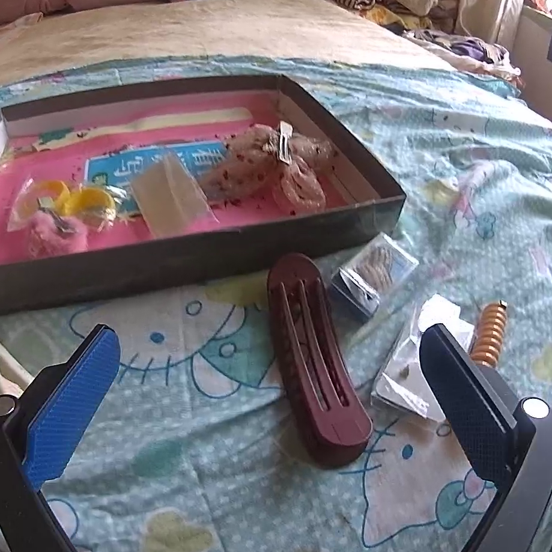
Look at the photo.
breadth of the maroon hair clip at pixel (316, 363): 3.1 cm
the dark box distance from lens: 18.2 cm
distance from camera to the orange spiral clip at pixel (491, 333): 18.2 cm
